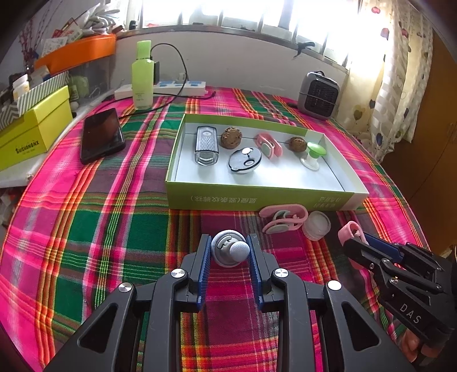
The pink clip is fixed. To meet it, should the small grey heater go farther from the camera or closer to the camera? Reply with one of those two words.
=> closer
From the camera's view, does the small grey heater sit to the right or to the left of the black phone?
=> right
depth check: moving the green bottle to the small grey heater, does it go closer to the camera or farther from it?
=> farther
